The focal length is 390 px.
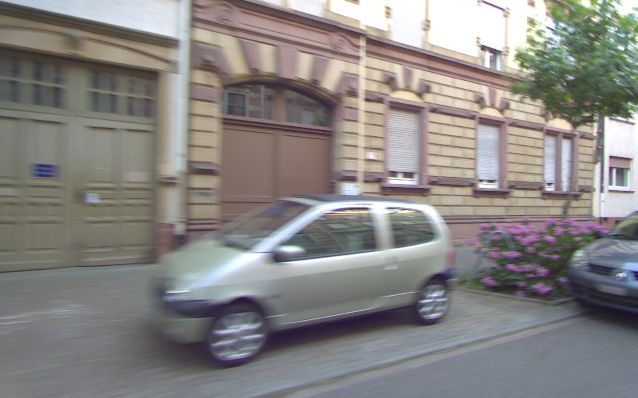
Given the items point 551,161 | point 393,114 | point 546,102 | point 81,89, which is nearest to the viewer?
point 81,89

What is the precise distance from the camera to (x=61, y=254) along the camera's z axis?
6.75m

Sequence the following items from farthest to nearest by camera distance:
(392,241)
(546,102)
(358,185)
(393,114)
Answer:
(393,114)
(358,185)
(546,102)
(392,241)

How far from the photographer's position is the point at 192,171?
7395mm

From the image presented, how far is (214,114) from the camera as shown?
7623 millimetres

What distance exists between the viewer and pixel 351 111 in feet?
29.6

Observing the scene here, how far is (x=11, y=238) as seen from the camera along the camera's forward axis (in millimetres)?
6435

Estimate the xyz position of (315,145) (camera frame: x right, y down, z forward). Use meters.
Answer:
(-0.08, -1.19, 9.02)

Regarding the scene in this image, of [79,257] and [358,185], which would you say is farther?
[358,185]

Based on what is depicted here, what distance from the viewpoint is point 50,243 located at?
670 centimetres

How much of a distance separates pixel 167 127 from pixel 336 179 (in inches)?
146

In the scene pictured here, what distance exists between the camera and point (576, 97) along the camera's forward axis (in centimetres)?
623

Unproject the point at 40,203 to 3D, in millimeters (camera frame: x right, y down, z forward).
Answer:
(-4577, 62, 6645)

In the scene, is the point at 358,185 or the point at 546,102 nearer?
the point at 546,102

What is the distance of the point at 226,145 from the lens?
26.5 ft

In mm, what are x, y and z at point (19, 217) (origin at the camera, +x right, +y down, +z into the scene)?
(-4790, 280, 6502)

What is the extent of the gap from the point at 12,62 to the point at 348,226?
7183 mm

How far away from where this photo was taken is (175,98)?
735cm

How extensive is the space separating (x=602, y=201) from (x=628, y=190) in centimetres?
220

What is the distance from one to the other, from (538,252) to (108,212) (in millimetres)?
7281

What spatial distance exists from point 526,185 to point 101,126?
11.9 meters

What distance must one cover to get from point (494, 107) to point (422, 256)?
9.01 metres

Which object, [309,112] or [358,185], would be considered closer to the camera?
[358,185]
